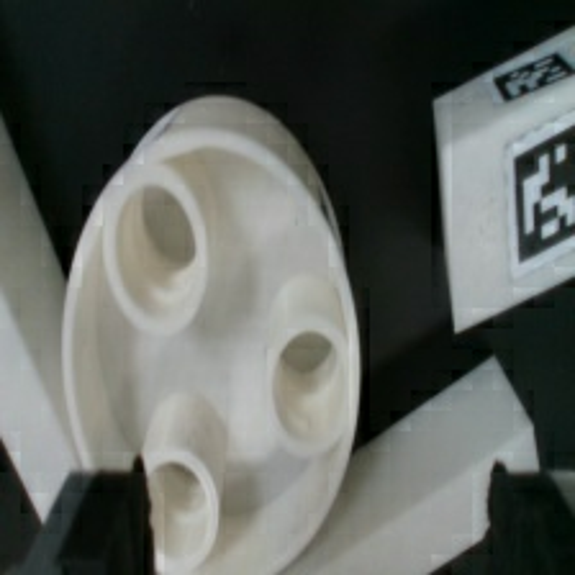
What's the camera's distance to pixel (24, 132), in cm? 14.7
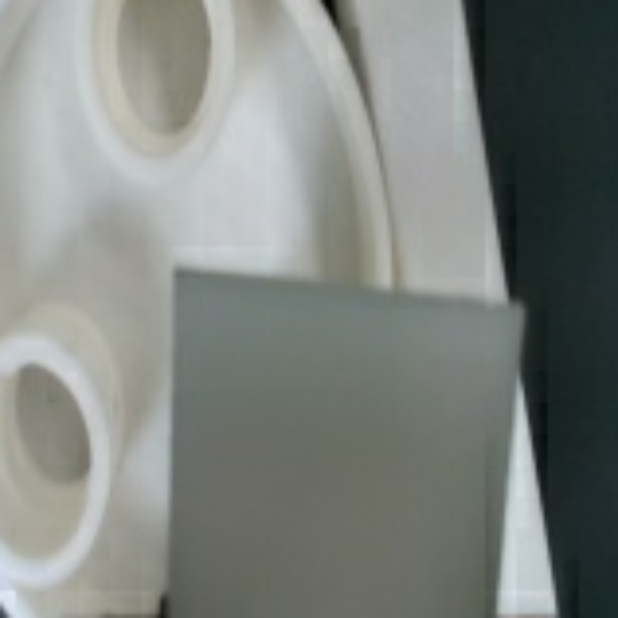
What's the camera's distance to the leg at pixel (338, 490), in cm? 7.8
